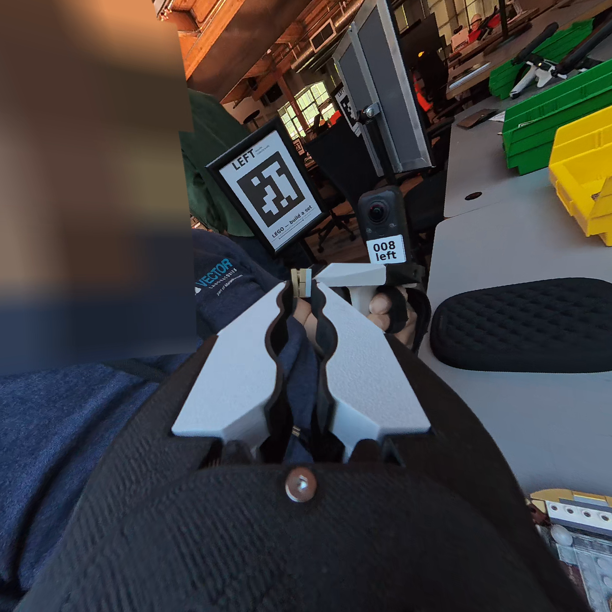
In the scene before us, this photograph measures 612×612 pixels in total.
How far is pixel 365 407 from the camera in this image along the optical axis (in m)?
0.07

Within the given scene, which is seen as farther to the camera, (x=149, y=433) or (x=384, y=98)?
(x=384, y=98)

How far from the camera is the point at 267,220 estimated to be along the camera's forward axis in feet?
2.55

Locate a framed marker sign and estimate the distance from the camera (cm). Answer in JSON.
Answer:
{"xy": [268, 188], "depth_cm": 74.9}

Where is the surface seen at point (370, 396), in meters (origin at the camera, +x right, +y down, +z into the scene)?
(0.018, 0.025, 0.072)

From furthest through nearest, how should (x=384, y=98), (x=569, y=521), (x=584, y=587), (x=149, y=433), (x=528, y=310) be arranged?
(x=384, y=98), (x=528, y=310), (x=569, y=521), (x=584, y=587), (x=149, y=433)

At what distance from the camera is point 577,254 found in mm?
340

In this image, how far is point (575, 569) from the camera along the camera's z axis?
0.512ft

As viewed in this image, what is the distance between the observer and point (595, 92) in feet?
1.86

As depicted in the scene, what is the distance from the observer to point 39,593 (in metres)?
0.04

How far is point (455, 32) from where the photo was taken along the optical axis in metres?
4.38

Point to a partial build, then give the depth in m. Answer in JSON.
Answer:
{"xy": [579, 536], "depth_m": 0.164}

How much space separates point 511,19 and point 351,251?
10.688ft

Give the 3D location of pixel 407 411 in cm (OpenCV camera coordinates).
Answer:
(2.7, 2.8, 6.8)

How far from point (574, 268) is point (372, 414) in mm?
422

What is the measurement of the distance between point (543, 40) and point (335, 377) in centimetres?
150.3

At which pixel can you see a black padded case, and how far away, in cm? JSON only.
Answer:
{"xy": [523, 324], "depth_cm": 28.6}

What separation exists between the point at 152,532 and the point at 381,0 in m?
0.69

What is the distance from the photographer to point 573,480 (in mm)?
196

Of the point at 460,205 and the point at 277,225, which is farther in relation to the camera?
the point at 277,225
